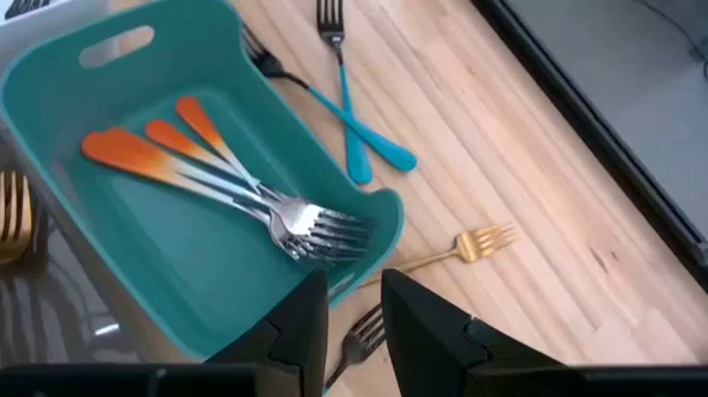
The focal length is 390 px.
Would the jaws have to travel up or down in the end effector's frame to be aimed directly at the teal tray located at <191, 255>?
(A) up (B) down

(B)

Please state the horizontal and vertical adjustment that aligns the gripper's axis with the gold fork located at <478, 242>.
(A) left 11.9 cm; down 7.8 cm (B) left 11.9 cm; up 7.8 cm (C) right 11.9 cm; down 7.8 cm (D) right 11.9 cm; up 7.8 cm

(C)

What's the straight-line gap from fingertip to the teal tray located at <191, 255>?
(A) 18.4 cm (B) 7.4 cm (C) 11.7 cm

(A)

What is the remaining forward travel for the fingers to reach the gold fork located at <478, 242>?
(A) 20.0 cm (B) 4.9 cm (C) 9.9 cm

(A)

